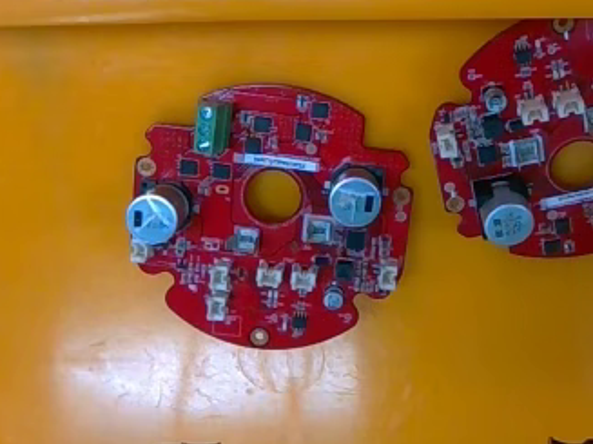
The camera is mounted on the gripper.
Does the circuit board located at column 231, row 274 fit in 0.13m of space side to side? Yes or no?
Yes.
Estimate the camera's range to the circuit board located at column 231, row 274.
237mm.
